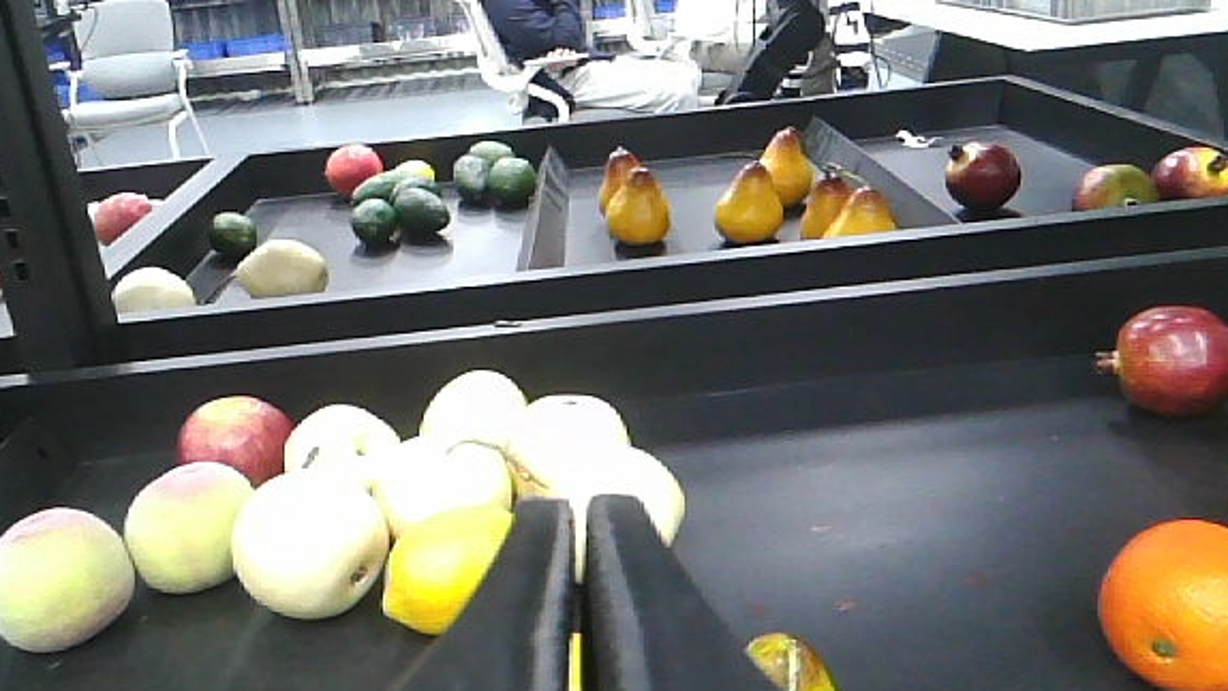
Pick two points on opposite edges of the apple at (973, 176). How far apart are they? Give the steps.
Real span: about 7.9 cm
Endpoints: (946, 176), (1021, 176)
Apparent span = 1021 - 946 = 75 px
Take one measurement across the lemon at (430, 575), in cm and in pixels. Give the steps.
Real span: about 7.0 cm
Endpoints: (402, 623), (471, 507)
Apparent span = sqrt((471 - 402)^2 + (623 - 507)^2) = 135 px
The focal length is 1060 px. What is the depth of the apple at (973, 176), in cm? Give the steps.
Distance from the camera = focal length * real span / apparent span = 1060 * 7.9 / 75 = 111.7 cm
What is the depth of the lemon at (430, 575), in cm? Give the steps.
Distance from the camera = focal length * real span / apparent span = 1060 * 7.0 / 135 = 55.0 cm
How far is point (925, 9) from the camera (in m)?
2.637
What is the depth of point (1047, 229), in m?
0.920
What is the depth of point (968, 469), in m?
0.693
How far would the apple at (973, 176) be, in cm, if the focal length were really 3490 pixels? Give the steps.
Distance from the camera = focal length * real span / apparent span = 3490 * 7.9 / 75 = 367.6 cm
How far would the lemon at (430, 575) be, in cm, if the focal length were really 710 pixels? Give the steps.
Distance from the camera = focal length * real span / apparent span = 710 * 7.0 / 135 = 36.8 cm
